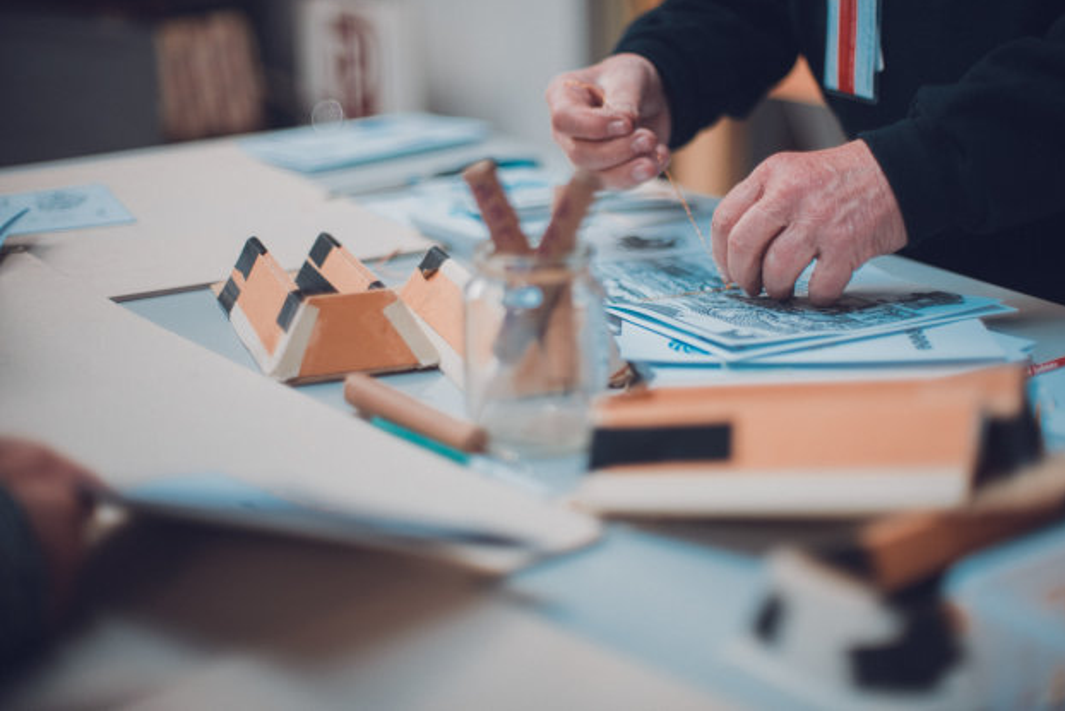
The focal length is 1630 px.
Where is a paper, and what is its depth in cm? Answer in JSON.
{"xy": [762, 316], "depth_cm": 96.4}
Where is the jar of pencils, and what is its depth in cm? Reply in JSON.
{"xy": [535, 350], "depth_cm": 82.1}
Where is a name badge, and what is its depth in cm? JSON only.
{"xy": [851, 28], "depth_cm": 121.1}
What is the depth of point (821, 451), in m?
0.702
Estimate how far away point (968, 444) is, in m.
0.683
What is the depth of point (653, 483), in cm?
73.2
